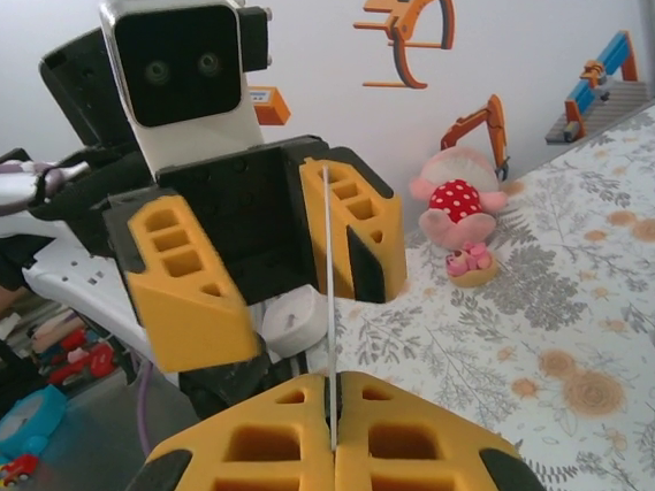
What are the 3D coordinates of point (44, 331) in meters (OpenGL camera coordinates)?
(-0.642, -0.196, -1.033)

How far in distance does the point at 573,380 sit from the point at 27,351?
3.667 feet

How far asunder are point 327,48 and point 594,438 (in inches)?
22.39

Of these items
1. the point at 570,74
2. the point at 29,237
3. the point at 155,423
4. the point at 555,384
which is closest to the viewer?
the point at 555,384

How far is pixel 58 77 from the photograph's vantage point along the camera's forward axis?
8.80 inches

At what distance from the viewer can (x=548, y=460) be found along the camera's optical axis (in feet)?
1.197

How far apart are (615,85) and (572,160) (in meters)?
0.206

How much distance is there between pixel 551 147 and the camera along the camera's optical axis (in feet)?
2.569

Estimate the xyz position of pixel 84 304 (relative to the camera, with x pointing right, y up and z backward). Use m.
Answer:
(-0.237, -0.057, -0.444)

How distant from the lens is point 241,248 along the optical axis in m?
0.201

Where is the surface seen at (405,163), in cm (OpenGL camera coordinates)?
(13.0, 13.6, -75.0)

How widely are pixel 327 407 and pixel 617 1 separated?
0.860 meters

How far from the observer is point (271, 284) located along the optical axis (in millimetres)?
210

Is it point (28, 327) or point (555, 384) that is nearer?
point (555, 384)

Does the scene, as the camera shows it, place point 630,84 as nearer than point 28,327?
Yes

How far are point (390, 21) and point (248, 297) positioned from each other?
0.578 metres

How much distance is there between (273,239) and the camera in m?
0.206

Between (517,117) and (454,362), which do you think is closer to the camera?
(454,362)

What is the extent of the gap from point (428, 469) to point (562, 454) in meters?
0.378

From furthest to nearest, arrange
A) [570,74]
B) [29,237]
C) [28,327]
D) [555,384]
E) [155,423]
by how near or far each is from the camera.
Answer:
[28,327], [570,74], [155,423], [29,237], [555,384]

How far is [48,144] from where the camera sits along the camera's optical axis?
25.83 inches

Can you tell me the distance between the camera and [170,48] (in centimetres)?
15.7

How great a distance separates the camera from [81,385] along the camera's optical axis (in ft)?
2.717
